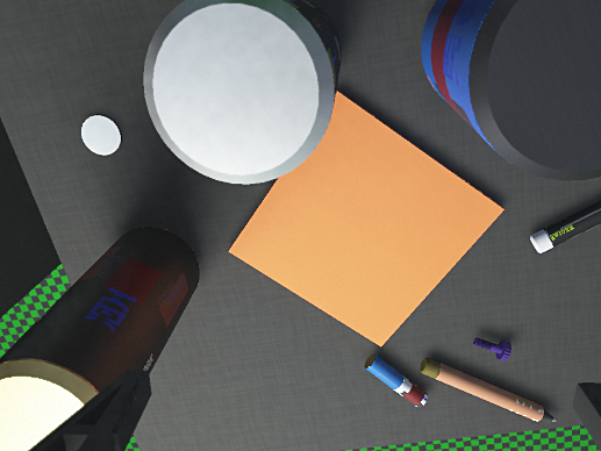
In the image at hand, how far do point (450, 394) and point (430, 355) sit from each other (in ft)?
0.108

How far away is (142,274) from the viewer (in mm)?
260

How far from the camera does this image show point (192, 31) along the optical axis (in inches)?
5.55

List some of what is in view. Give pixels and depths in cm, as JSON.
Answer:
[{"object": "bolt", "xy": [499, 348], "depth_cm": 31.4}, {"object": "tile", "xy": [364, 224], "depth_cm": 29.5}, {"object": "can", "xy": [243, 81], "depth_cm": 14.5}, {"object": "battery", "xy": [395, 380], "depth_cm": 32.6}, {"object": "coin", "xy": [101, 135], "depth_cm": 29.2}]

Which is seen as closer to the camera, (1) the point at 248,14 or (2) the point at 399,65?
(1) the point at 248,14

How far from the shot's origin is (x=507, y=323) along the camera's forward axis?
1.036 ft

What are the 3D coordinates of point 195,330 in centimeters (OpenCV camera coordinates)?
(-6.5, 6.6, 33.6)

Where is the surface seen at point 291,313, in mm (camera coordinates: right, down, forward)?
(-6, 53, 326)

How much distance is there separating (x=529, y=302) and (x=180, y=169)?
8.36 inches

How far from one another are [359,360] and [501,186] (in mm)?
135

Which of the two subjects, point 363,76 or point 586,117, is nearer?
point 586,117

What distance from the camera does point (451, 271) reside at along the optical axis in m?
0.306

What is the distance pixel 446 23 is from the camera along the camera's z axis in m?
0.200

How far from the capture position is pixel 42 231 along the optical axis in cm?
84.7

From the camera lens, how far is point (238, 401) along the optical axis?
0.354m

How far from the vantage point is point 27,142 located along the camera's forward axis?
29.9 centimetres

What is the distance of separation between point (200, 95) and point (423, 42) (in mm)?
141
